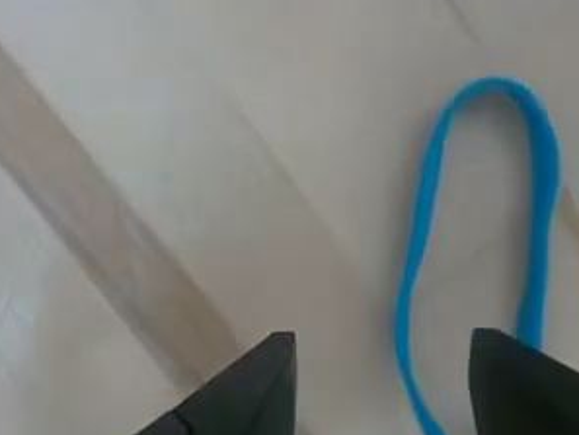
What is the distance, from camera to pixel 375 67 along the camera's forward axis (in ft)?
0.414

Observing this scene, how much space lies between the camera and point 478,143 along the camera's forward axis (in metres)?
0.127

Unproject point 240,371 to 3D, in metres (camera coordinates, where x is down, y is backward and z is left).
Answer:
(0.021, -0.087, 0.007)

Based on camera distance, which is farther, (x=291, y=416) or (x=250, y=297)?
(x=250, y=297)

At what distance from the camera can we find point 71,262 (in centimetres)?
12.8

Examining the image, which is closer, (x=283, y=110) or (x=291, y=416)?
(x=291, y=416)

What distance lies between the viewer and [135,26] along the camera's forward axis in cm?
12.5

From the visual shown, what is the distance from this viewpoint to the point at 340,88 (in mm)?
126

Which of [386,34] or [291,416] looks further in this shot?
[386,34]

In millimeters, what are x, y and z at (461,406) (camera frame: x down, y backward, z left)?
(40, -130, -36)

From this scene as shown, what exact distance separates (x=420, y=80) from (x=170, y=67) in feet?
0.161

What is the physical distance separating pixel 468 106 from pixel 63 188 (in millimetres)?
82

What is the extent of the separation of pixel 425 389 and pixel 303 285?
3.4cm

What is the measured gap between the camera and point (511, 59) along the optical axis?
0.414 feet

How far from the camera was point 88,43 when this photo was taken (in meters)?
0.125

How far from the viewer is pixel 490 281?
12.9cm

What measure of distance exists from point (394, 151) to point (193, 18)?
4.7cm

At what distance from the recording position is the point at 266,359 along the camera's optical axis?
9.1 cm

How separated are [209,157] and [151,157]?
11 mm

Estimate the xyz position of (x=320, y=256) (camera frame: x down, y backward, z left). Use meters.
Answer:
(0.008, -0.128, -0.006)

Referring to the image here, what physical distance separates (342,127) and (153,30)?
41 millimetres
